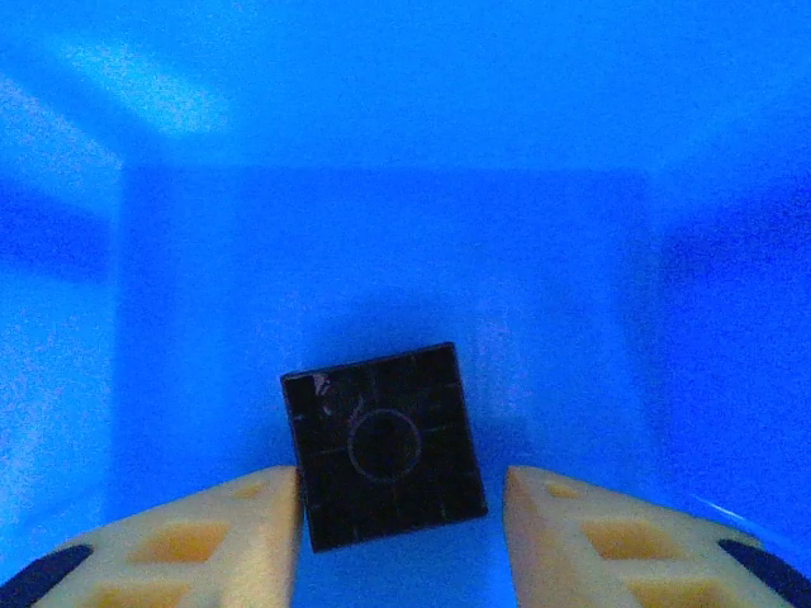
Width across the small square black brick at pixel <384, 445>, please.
Something like 3.1 cm.

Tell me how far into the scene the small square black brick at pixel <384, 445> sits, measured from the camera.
It's roughly 9.1 cm from the lens.

